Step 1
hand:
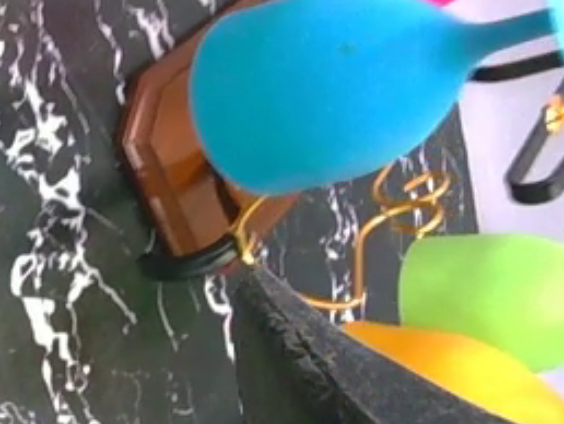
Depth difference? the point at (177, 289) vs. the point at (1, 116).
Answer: Approximately 10.3 cm
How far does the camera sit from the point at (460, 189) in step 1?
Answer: Approximately 83.0 cm
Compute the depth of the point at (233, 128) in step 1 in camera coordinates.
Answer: Approximately 34.1 cm
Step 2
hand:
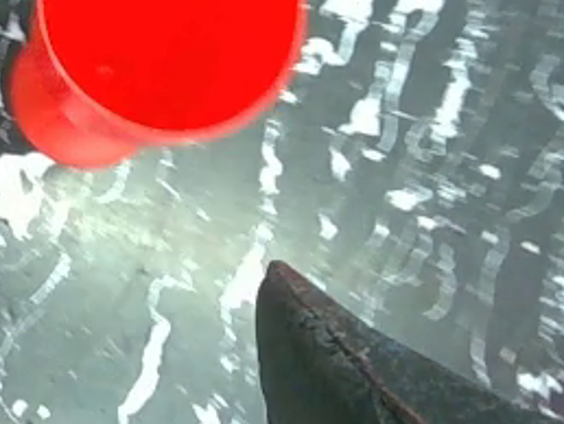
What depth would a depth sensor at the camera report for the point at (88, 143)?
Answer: Approximately 36.2 cm
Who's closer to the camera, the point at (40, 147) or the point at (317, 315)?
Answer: The point at (317, 315)
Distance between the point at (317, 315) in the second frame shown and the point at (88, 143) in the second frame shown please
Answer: Approximately 26.5 cm
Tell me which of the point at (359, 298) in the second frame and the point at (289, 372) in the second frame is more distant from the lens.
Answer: The point at (359, 298) in the second frame
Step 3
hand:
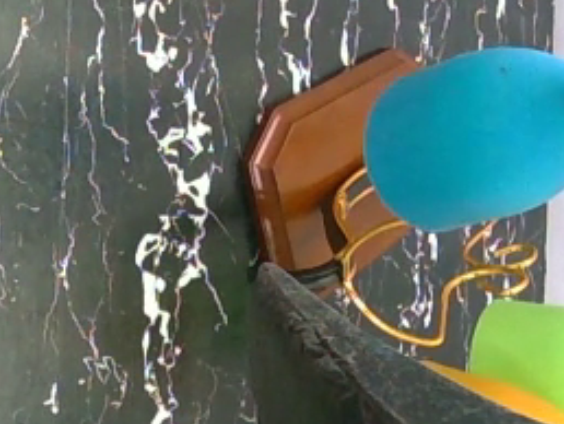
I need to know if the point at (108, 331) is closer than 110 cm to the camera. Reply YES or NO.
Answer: YES
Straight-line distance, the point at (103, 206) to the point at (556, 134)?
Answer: Approximately 22.3 cm
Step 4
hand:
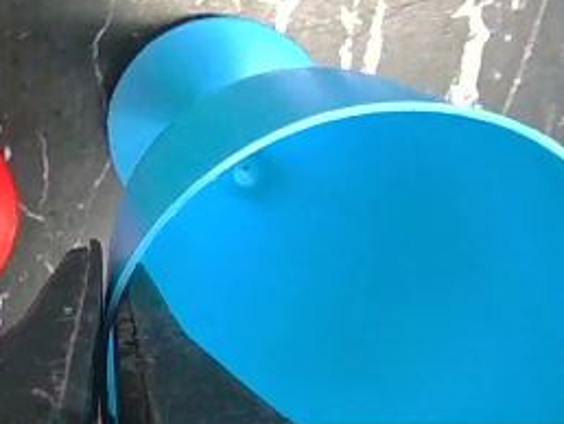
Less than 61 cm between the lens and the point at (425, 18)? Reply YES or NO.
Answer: YES
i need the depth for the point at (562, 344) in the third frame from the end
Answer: Approximately 51.5 cm
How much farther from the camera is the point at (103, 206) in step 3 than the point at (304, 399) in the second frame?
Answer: 34.1 cm
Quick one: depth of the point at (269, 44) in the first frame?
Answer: Approximately 32.6 cm
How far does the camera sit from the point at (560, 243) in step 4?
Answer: Approximately 15.2 cm
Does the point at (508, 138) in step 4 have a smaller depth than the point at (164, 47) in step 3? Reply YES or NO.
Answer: YES
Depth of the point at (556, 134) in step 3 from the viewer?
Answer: Approximately 36.4 cm
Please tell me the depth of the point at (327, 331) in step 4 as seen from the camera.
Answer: Approximately 18.6 cm
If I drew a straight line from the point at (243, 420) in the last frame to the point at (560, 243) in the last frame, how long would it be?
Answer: Approximately 8.6 cm
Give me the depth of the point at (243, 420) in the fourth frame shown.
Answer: Approximately 8.3 cm
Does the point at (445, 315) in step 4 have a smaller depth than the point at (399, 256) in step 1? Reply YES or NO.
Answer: YES
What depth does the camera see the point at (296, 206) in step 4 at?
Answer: Approximately 20.3 cm
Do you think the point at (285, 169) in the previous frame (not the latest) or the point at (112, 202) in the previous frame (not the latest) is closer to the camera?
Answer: The point at (112, 202) in the previous frame (not the latest)
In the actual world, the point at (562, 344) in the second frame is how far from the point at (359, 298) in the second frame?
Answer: Approximately 12.7 cm
